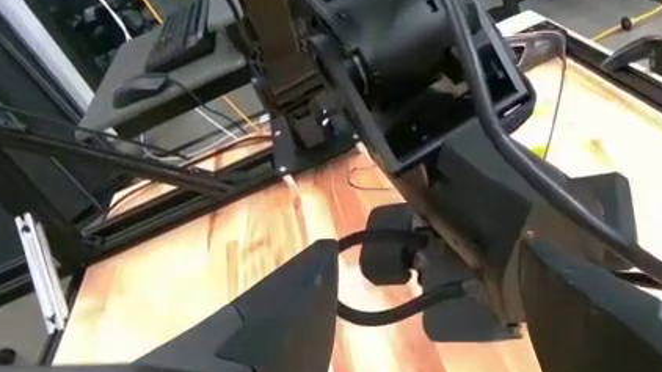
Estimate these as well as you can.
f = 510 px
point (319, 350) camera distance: 9 centimeters
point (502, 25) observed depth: 78 centimeters
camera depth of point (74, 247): 71 centimeters
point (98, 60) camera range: 363 centimeters
